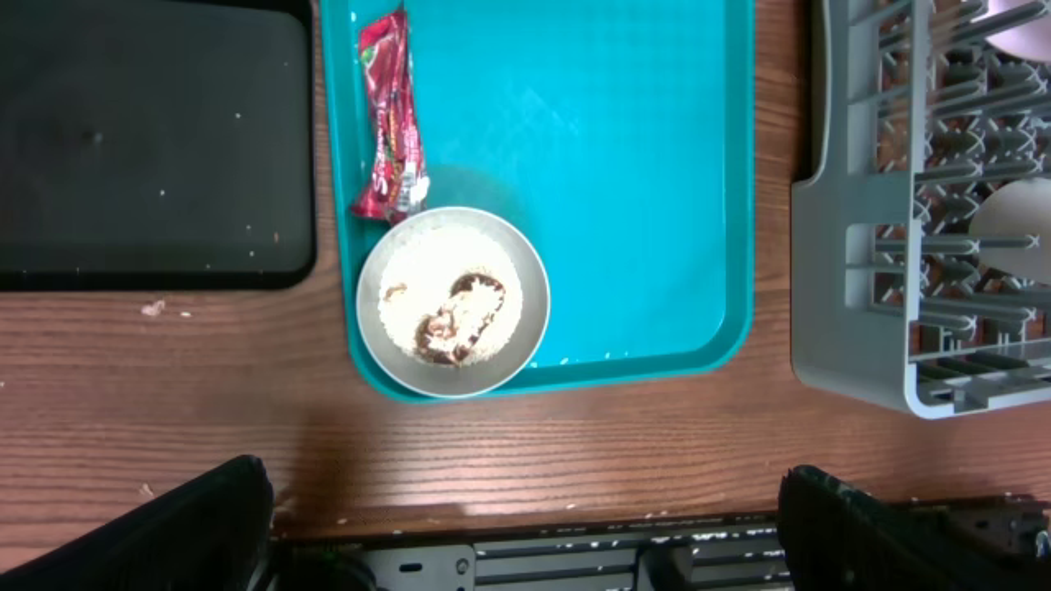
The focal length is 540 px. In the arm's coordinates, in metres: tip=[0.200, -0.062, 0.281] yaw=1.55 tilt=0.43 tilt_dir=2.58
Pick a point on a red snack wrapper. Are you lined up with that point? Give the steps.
Red snack wrapper: pixel (391, 197)
Where the gripper would land: (432, 312)
Gap right in the image ≈ -0.026 m
Gap up in the image ≈ 0.073 m
Image right, in the arm's axes = (cos(yaw), sin(yaw)) = (cos(1.55), sin(1.55)) = (0.021, 1.000)
Image up, in the arm's axes = (-sin(yaw), cos(yaw)) = (-1.000, 0.021)
Move = gap right × image right + gap up × image up = -0.026 × (0.021, 1.000) + 0.073 × (-1.000, 0.021) = (-0.074, -0.024) m
Goal = tip + move = (0.200, -0.062) + (-0.074, -0.024) = (0.126, -0.086) m
Distance to move = √((-0.074)² + (-0.024)²) = 0.078 m
Lined up (within 0.02 m)? 0.078 ≥ 0.02, so no
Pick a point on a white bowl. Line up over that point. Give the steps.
White bowl: pixel (436, 380)
Where the gripper would land: (432, 312)
Gap right in the image ≈ 0.001 m
Gap up in the image ≈ -0.043 m
Image right, in the arm's axes = (cos(yaw), sin(yaw)) = (cos(1.55), sin(1.55)) = (0.021, 1.000)
Image up, in the arm's axes = (-sin(yaw), cos(yaw)) = (-1.000, 0.021)
Move = gap right × image right + gap up × image up = 0.001 × (0.021, 1.000) + (-0.043) × (-1.000, 0.021) = (0.043, 0.000) m
Goal = tip + move = (0.200, -0.062) + (0.043, 0.000) = (0.243, -0.062) m
Distance to move = √(0.043² + 0.000²) = 0.043 m
Lined up already (within 0.02 m)? 0.043 ≥ 0.02, so no
